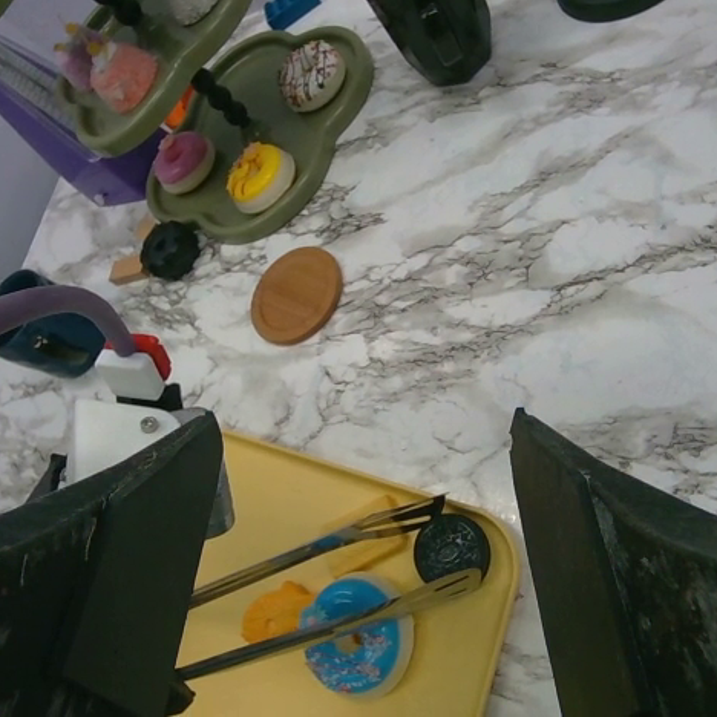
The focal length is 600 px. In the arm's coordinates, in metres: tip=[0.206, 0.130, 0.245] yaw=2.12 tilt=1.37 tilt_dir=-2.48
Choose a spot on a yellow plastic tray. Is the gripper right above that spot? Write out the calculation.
Yellow plastic tray: pixel (290, 494)
Where the gripper would land: (577, 554)
Gap right in the image ≈ -0.197 m
Gap up in the image ≈ 0.057 m
Image right, in the arm's axes = (cos(yaw), sin(yaw)) = (cos(2.12), sin(2.12)) = (-0.522, 0.853)
Image up, in the arm's axes = (-sin(yaw), cos(yaw)) = (-0.853, -0.522)
Move = gap right × image right + gap up × image up = -0.197 × (-0.522, 0.853) + 0.057 × (-0.853, -0.522) = (0.054, -0.198) m
Target = tip + move = (0.206, 0.130) + (0.054, -0.198) = (0.260, -0.068) m
Distance to move = √(0.054² + (-0.198)²) = 0.205 m
Lined up (within 0.02 m)? 0.205 ≥ 0.02, so no
